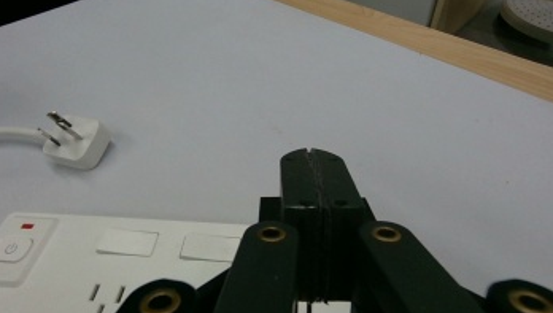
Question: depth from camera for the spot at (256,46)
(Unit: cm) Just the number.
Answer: 35.5

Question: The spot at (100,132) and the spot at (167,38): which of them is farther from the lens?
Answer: spot at (167,38)

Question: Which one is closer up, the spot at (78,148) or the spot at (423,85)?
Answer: spot at (78,148)

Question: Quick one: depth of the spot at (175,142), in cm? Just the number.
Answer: 26.3

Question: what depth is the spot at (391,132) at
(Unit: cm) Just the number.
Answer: 26.2

